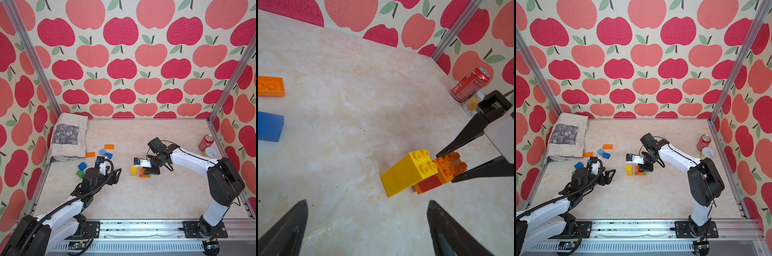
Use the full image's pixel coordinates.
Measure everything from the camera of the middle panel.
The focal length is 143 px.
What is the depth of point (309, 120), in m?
0.23
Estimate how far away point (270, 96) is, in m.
0.23
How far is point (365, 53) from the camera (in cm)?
46.0
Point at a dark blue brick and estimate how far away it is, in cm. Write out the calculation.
Position in the image: (262, 126)
Edges: (258, 139), (263, 112)
Apparent size = sqrt((263 - 258)^2 + (139 - 112)^2) = 27 px
Actual size: about 3.4 cm
Depth = focal length * actual size / apparent size = 143 * 3.4 / 27 = 18.0 cm
